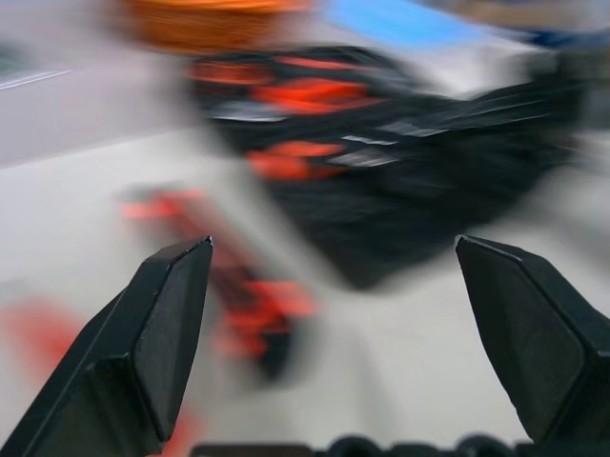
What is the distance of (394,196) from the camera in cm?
24.3

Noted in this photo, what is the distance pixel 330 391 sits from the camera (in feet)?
0.514

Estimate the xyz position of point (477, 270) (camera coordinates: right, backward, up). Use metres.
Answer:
(0.044, -0.095, -0.010)

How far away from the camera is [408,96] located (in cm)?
34.0

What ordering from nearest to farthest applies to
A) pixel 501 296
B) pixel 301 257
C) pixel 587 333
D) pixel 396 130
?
pixel 587 333
pixel 501 296
pixel 301 257
pixel 396 130

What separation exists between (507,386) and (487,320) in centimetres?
1.5

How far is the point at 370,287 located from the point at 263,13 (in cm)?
33.5

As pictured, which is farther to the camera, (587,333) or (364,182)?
(364,182)

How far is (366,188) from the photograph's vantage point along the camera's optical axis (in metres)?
0.242

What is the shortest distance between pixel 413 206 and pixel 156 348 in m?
0.201

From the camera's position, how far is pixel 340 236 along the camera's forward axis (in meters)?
0.204

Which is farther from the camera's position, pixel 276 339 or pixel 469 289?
pixel 276 339

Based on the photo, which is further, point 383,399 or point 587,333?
point 383,399

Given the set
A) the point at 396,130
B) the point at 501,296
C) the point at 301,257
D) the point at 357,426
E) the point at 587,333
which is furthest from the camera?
the point at 396,130

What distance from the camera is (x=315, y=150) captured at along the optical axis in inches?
10.14

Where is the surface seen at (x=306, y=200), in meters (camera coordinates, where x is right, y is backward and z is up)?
(0.001, -0.219, 0.018)

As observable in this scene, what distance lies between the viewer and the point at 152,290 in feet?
0.229

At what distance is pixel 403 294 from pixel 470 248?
104 millimetres

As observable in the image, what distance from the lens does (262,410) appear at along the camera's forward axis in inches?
5.75

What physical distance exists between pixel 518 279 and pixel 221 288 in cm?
13.1

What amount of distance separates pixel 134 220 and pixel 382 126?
19.6cm

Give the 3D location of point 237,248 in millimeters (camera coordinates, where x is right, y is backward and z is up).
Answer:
(-35, -200, -9)

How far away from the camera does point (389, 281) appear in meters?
0.204
